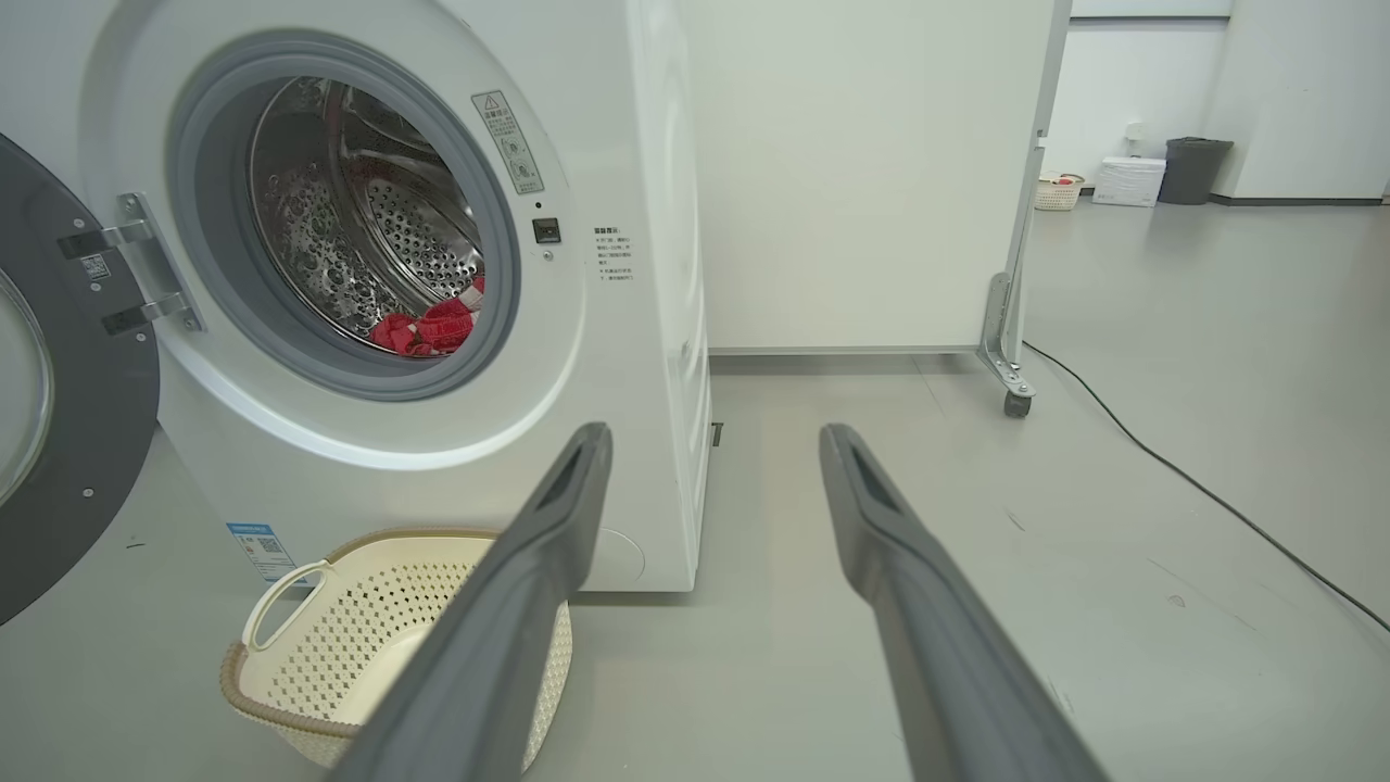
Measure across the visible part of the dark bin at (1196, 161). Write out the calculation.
Real size ≈ 30.2 cm
Edges: (1190, 204), (1200, 138)
Size in the image = sqrt((1200 - 1190)^2 + (204 - 138)^2) = 67 px
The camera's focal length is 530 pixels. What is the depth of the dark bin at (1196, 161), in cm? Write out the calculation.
Depth = focal length * real size / size in the image = 530 * 30.2 / 67 = 238.9 cm
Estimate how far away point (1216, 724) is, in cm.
51.3
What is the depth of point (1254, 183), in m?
2.381
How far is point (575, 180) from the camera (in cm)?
42.1
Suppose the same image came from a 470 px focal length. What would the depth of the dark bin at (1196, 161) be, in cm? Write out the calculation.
Depth = focal length * real size / size in the image = 470 * 30.2 / 67 = 211.9 cm
